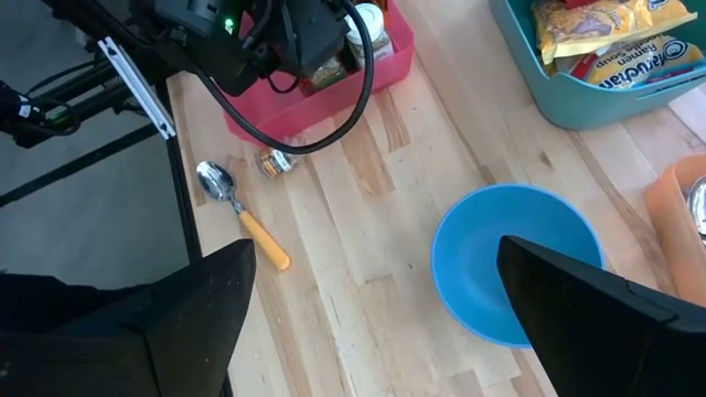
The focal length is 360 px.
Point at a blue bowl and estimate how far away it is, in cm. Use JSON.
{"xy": [505, 210], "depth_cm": 37.5}
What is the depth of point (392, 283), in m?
0.419
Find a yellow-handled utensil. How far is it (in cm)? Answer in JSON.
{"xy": [216, 181], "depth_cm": 48.7}
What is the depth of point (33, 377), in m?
0.040
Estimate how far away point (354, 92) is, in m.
0.460
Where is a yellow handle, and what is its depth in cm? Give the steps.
Position in the image: (270, 247)
Edge pixels: (242, 211), (287, 267)
Span in the image = √((287 − 242)² + (267 − 211)²) = 72 px
Real span ≈ 9.7 cm
Distance = focal length × real span / span in the image = 360 × 9.7 / 72 = 48.5 cm
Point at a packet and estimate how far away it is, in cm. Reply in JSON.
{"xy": [577, 31], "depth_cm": 36.7}
